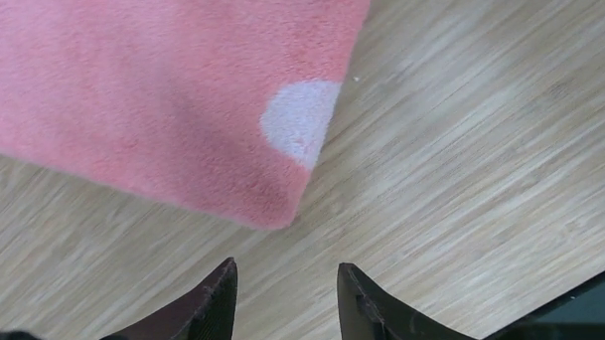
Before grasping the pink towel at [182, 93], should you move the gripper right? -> no
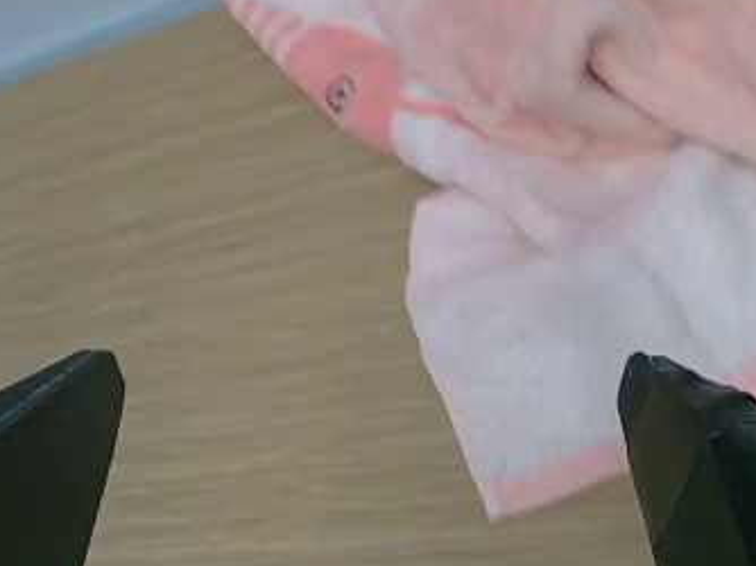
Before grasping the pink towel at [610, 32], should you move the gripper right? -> yes
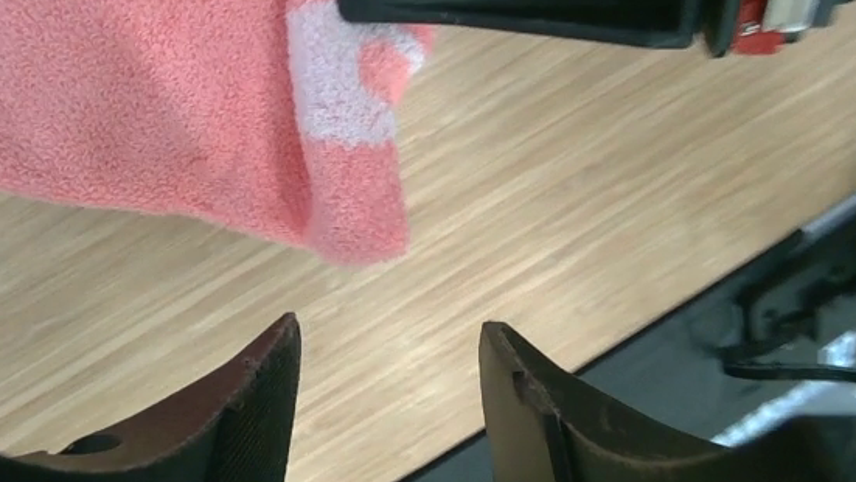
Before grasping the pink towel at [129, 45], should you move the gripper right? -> no
